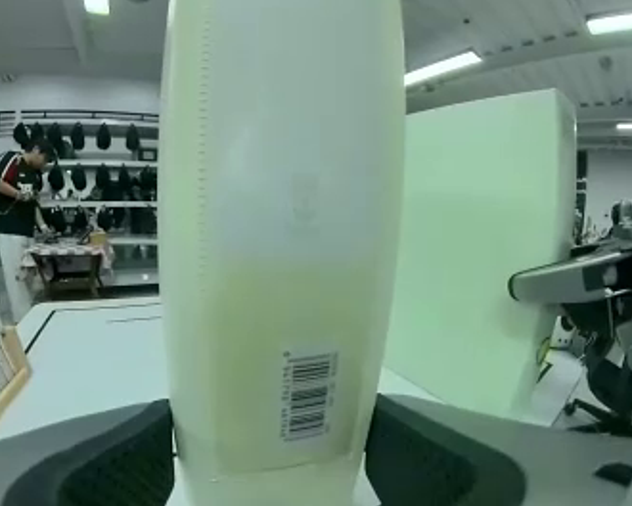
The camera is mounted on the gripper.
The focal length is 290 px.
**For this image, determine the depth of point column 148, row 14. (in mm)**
2041

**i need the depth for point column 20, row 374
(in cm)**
20.8

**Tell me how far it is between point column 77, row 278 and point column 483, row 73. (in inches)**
187.0

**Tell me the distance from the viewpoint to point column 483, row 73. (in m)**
2.892

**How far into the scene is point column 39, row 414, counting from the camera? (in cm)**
18.1

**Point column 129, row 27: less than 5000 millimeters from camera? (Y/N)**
Y

